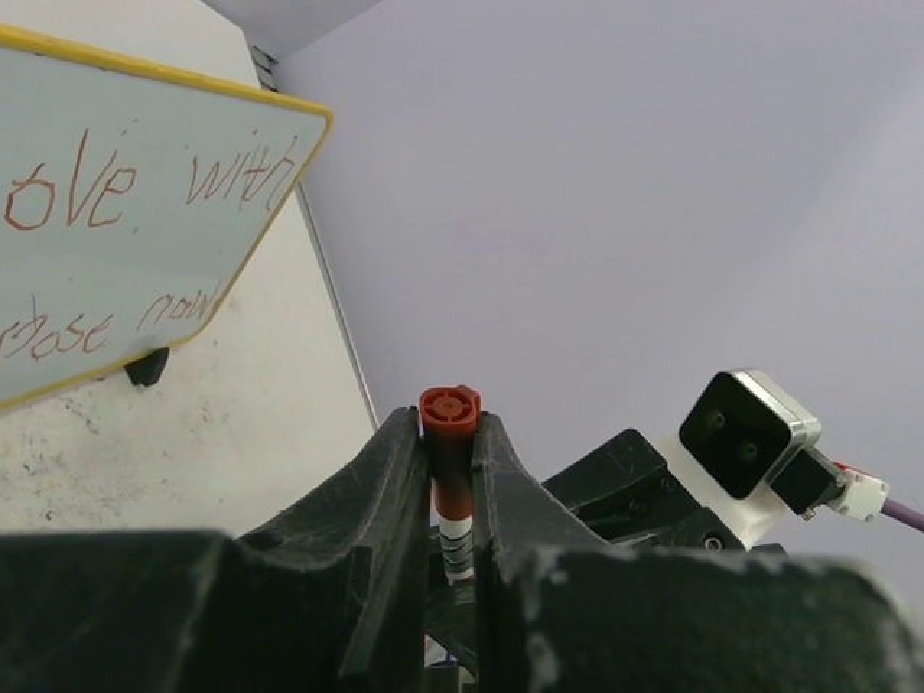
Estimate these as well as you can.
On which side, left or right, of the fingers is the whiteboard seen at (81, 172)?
left
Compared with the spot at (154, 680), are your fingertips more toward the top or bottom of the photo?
top
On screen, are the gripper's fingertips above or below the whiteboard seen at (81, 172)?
below
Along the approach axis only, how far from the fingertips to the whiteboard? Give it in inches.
5.7 in
